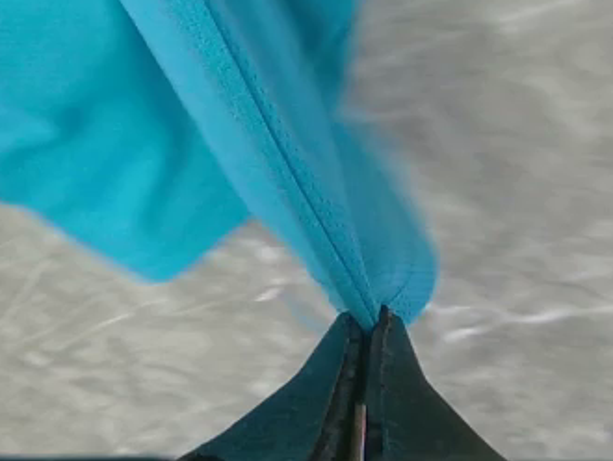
1. How far does point (39, 90) lie from the point of view of this shot? Use mm. Digits only.
221
2. does point (504, 277) sit closer to the lens than point (333, 251) does
No
3. What is the distance between the camera and point (155, 184)? Use mm. Digits only.
254
4. From this vantage point, how far off is point (327, 36)? Use mm. Digits only.
239
5. Could you work out the distance between point (194, 348) and point (504, 277)? Use mm. Digits only.
136
6. Checking: how far is point (194, 348) from my camera right now? Use mm. Digits only.
312
